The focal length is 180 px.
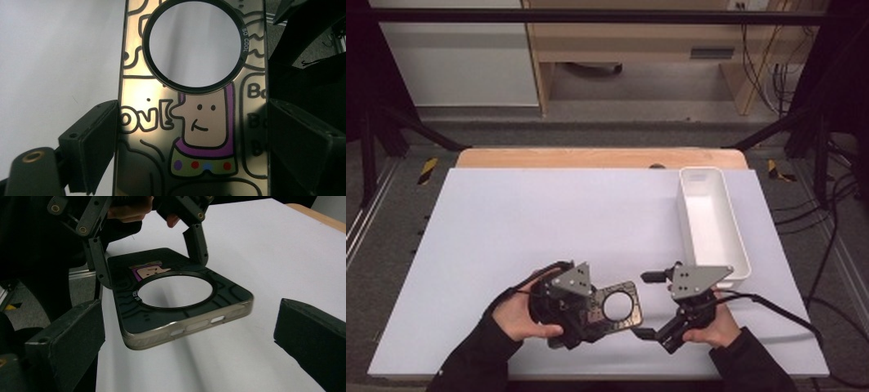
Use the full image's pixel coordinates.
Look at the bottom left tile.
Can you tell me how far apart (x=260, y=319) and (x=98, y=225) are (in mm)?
208

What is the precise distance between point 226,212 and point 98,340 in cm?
50.8

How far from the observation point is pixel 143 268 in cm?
15.8

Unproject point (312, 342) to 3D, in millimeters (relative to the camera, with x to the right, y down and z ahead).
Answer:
(57, 20, 72)

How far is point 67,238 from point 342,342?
1.126 ft

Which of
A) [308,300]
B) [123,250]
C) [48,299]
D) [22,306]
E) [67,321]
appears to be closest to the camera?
[67,321]

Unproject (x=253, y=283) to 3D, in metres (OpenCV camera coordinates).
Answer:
(0.125, -0.015, 0.273)

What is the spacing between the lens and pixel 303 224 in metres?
0.422

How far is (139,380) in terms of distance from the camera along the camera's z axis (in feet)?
0.571

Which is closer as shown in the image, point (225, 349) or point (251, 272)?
point (225, 349)

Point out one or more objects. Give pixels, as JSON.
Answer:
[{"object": "case", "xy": [179, 298]}]

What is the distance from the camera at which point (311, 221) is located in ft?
1.405

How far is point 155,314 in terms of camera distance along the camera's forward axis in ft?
0.313

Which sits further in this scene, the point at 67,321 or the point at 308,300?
the point at 308,300

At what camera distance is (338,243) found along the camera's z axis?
1.148 ft

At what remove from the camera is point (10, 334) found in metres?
0.229

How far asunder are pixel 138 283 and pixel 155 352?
0.096 m

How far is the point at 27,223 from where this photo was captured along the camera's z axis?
0.253m
